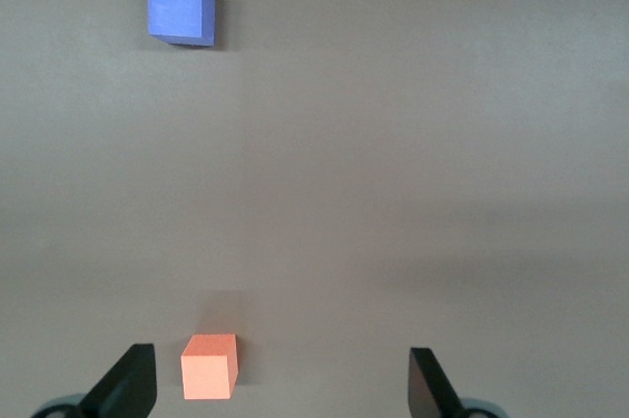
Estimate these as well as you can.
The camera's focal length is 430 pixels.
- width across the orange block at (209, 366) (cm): 7.8
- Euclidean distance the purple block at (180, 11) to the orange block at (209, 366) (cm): 43.0
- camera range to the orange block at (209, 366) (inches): 21.8
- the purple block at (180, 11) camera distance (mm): 470
